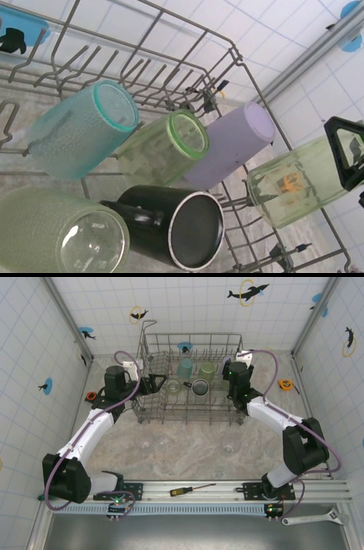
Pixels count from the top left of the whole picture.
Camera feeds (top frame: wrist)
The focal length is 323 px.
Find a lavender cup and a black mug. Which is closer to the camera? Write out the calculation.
Lavender cup: at (235, 142), depth ~ 41.3 cm
Black mug: at (170, 224), depth ~ 29.3 cm
Depths: 29.3 < 41.3
Answer: black mug
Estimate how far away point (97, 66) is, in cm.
56.3
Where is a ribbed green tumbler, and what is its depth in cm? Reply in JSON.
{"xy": [54, 236], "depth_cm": 20.8}
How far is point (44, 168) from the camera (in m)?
0.329
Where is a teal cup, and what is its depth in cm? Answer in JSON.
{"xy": [84, 130], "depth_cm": 29.4}
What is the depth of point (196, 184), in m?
0.477
